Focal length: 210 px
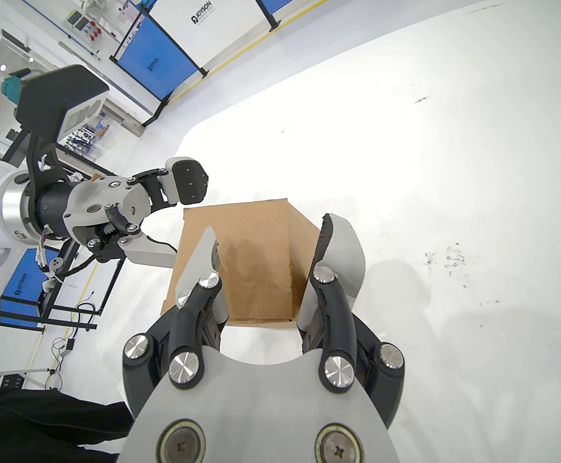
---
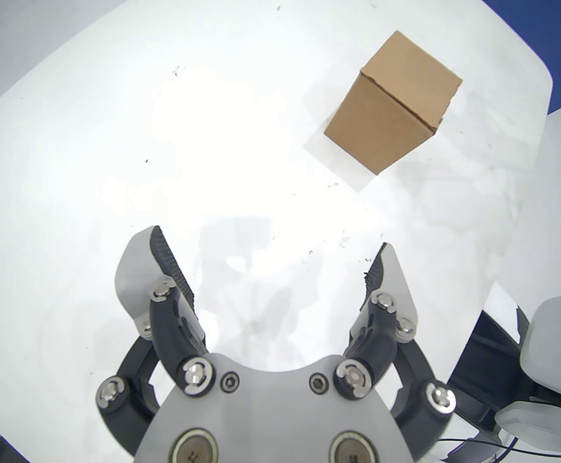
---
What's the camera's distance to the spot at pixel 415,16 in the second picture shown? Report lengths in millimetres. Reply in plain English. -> The estimated depth of the spot at pixel 415,16 in the second picture shown from the camera is 308 millimeters.
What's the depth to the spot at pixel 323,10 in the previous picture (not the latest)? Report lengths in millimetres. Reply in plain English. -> Along the camera's viewing axis, the spot at pixel 323,10 in the previous picture (not the latest) is 1754 millimeters out.
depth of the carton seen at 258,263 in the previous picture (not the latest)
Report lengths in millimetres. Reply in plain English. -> The carton seen at 258,263 in the previous picture (not the latest) lies at roughly 126 millimeters from the camera.
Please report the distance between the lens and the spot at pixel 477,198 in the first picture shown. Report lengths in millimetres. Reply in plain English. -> The camera sees the spot at pixel 477,198 in the first picture shown at a depth of 140 millimeters.
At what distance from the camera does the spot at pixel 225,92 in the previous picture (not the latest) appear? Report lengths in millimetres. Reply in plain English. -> Seen from the camera, the spot at pixel 225,92 in the previous picture (not the latest) lies at a depth of 2279 millimeters.
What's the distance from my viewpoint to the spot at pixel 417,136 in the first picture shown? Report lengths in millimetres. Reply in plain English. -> The photo places the spot at pixel 417,136 in the first picture shown at a depth of 187 millimeters.
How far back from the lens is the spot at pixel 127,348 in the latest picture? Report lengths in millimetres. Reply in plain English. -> Relative to the camera, the spot at pixel 127,348 in the latest picture sits at a depth of 180 millimeters.
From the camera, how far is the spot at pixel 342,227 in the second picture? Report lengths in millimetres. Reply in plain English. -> The distance from the camera to the spot at pixel 342,227 in the second picture comes out to 230 millimeters.
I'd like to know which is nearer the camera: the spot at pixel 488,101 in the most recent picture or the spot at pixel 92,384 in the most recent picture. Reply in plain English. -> Comparing how far the spot at pixel 488,101 in the most recent picture and the spot at pixel 92,384 in the most recent picture are from the camera, the nearer is the spot at pixel 92,384 in the most recent picture.
